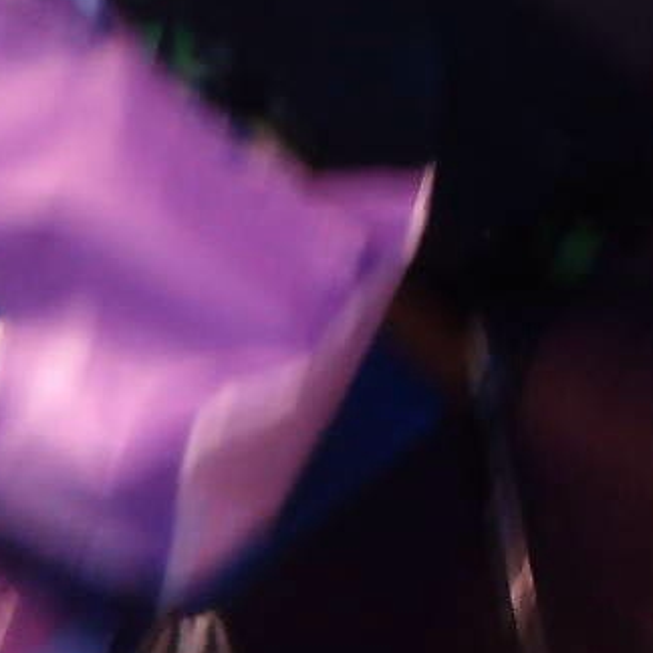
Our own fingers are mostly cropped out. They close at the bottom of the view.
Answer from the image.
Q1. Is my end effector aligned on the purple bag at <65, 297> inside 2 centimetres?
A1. no

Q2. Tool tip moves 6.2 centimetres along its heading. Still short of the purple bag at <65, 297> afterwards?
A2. yes

